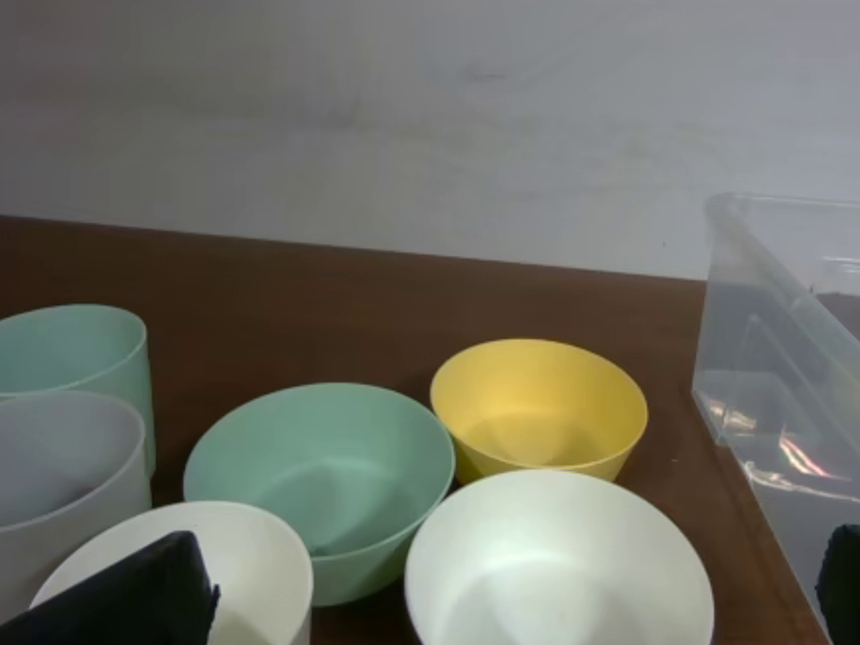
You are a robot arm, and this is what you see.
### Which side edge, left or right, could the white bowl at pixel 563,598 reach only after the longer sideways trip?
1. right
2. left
2.

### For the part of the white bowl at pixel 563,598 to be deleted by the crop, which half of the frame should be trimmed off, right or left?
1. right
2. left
1.

